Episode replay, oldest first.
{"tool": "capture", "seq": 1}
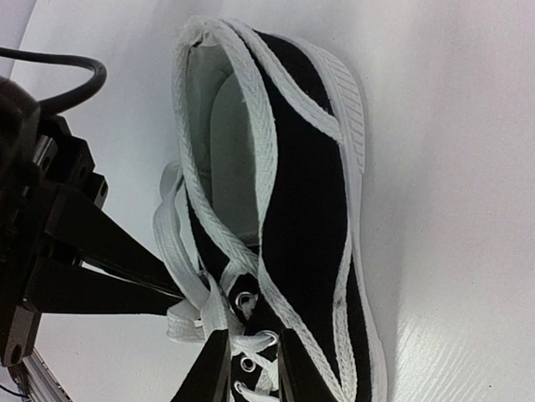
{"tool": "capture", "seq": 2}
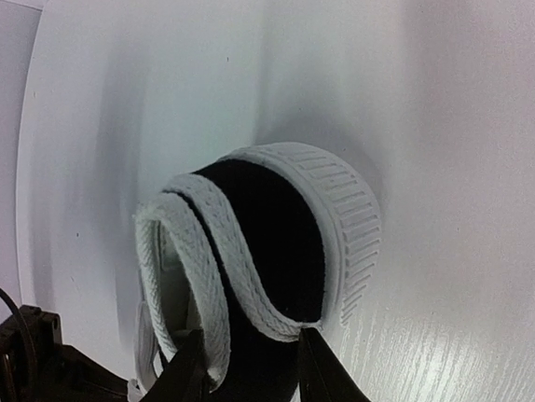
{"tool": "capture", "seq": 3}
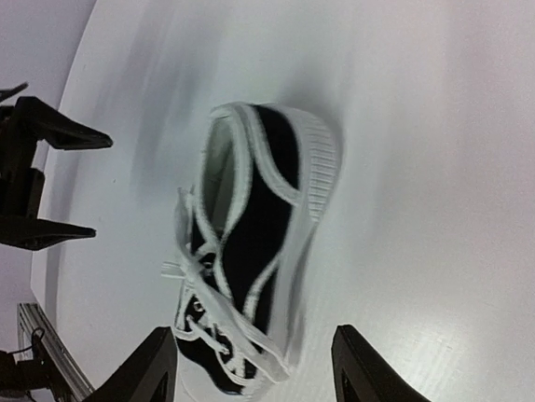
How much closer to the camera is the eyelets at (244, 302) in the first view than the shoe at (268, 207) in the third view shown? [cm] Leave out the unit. 6.2
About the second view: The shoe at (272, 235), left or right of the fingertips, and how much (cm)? right: 0.6
